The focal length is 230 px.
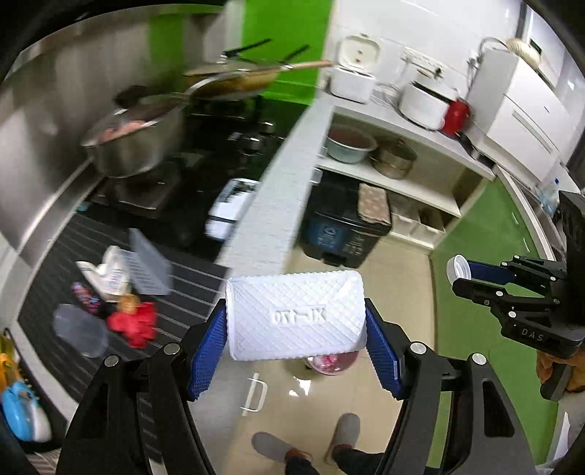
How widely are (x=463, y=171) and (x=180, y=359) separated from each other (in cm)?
165.0

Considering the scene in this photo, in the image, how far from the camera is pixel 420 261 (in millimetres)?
1374

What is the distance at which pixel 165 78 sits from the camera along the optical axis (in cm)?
49.0

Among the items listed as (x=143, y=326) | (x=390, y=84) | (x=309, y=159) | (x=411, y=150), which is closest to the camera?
(x=143, y=326)

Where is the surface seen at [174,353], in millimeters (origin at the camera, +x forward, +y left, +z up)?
(67, 44, -38)

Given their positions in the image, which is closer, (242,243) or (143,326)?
(143,326)

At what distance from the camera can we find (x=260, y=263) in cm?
32.5

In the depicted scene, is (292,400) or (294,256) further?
(294,256)

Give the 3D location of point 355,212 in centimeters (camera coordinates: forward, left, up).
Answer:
(100.8, -28.1, 16.6)

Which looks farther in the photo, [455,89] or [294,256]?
[294,256]

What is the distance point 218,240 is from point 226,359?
0.177 meters

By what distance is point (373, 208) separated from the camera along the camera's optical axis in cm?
100.2

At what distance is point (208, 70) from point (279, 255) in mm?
579

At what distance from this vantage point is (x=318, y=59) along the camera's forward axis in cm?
65.3

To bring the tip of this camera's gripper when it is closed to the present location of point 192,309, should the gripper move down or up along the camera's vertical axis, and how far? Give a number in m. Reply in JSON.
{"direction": "down", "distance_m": 0.047}

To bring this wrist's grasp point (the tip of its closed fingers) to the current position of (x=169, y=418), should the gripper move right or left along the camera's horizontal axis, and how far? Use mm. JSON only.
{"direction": "left", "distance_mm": 33}

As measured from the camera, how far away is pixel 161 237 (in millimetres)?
323

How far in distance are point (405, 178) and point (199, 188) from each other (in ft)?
3.870

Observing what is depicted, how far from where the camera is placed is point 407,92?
0.796 m

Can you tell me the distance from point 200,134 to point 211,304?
18.82 inches

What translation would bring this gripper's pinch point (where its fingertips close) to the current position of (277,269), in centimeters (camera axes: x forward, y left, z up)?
(19.3, 2.5, 0.4)

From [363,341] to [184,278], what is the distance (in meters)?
0.271

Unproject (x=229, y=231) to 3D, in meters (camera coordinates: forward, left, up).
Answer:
(0.343, 0.102, 0.026)

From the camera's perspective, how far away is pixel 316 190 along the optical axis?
42.48 inches

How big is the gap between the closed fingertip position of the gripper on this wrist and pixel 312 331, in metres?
0.033

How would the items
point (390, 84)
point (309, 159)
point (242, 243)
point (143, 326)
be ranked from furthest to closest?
1. point (390, 84)
2. point (309, 159)
3. point (242, 243)
4. point (143, 326)

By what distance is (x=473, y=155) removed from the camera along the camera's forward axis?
0.788m
